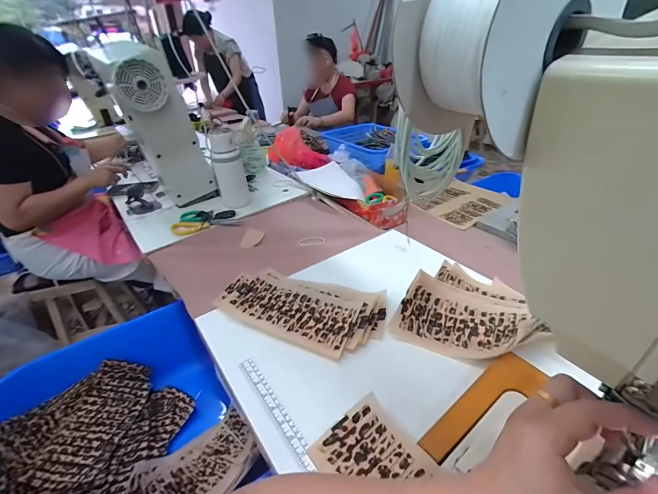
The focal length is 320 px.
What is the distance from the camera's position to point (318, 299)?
0.600m

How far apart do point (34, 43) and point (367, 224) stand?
1081 mm

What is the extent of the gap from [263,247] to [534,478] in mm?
713

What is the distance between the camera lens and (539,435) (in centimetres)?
20.2

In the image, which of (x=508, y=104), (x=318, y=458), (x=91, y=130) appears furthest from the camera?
(x=91, y=130)

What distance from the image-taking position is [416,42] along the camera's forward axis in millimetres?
149

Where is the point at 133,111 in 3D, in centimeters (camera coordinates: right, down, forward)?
(-47.2, -32.7, 77.9)

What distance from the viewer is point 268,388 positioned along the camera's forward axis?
0.484 metres

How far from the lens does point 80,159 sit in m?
1.095

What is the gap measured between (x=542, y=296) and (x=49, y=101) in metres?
1.646

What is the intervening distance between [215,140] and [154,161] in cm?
21.4

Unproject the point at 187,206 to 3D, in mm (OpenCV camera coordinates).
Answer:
(-439, -125, 1002)

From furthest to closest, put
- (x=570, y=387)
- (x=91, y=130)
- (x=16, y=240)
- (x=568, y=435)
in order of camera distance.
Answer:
(x=91, y=130)
(x=16, y=240)
(x=570, y=387)
(x=568, y=435)

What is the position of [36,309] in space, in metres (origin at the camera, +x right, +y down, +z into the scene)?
(-1.223, 0.260, 1.348)

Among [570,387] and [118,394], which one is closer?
[570,387]

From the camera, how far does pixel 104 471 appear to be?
24.09 inches

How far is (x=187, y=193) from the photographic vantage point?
99.7 centimetres

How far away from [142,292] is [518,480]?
1861mm

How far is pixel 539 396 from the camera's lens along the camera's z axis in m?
0.232

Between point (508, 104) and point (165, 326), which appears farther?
point (165, 326)

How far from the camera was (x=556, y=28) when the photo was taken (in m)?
0.123

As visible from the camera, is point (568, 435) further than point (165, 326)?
No

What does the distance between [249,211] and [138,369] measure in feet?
1.620
